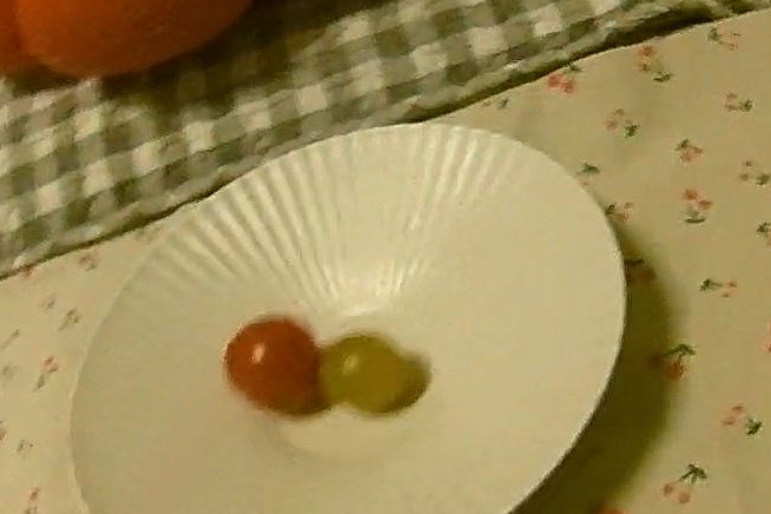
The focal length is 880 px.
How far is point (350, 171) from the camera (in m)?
0.372
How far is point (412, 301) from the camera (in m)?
0.347
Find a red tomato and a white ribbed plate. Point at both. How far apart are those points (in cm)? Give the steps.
Red tomato: at (274, 356), depth ~ 32.6 cm
White ribbed plate: at (456, 244), depth ~ 34.1 cm
Difference across the image ~ 8.3 cm
Depth difference = 34.1 - 32.6 = 1.5 cm
Distance = sqrt(difference across the image**2 + depth difference**2) = sqrt(8.3**2 + 1.5**2) = 8.4 cm
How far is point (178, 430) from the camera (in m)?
0.338
